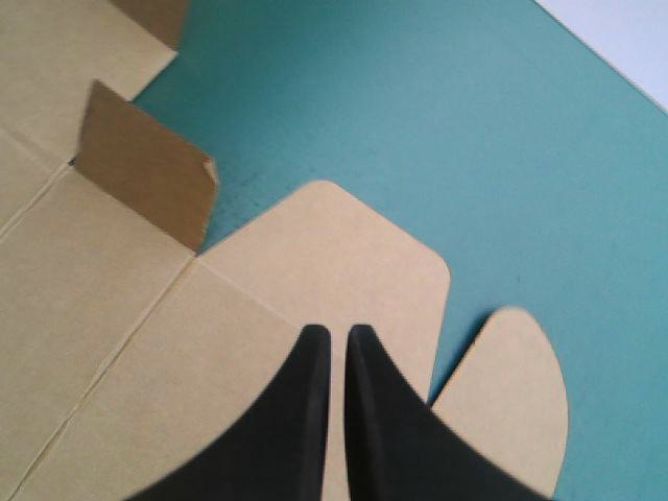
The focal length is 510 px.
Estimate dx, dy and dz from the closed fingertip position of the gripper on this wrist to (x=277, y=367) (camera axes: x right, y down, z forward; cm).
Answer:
(-3.7, 5.8, 20.5)

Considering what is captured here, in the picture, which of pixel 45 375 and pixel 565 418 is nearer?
pixel 45 375

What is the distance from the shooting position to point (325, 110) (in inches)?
14.69

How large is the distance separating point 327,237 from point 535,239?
159 mm

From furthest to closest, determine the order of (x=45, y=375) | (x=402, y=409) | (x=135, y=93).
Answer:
1. (x=135, y=93)
2. (x=45, y=375)
3. (x=402, y=409)

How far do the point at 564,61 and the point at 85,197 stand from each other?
1.246 feet

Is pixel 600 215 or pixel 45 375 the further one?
pixel 600 215

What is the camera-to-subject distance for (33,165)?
0.321m

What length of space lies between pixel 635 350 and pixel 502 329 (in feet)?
0.348

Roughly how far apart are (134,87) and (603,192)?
1.173 feet

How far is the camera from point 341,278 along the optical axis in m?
0.349

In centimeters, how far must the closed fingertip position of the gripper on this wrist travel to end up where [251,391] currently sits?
21.7

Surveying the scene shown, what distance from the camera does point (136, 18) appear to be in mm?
355

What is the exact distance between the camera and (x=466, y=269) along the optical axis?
37.0cm

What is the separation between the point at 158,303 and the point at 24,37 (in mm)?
195

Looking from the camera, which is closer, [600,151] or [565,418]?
[565,418]

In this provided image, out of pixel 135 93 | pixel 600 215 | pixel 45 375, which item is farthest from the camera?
pixel 600 215

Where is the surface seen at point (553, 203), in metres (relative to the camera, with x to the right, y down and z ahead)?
(0.169, -0.018, 0.398)

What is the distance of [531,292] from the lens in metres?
0.377

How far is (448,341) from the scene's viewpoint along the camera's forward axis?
35.5cm

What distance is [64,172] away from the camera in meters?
0.324

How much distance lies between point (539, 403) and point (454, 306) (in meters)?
0.087

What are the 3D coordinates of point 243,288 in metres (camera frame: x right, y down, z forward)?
(-0.058, 0.040, 0.333)

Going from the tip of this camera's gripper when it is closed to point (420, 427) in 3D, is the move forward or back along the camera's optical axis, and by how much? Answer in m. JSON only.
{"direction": "back", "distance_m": 0.044}

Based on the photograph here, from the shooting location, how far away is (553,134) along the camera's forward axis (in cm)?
41.2

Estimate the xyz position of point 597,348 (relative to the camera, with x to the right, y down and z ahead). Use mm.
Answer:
(192, 88, 377)

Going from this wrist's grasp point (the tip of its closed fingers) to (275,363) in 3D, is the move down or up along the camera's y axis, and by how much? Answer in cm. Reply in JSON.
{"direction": "down", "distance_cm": 5.5}
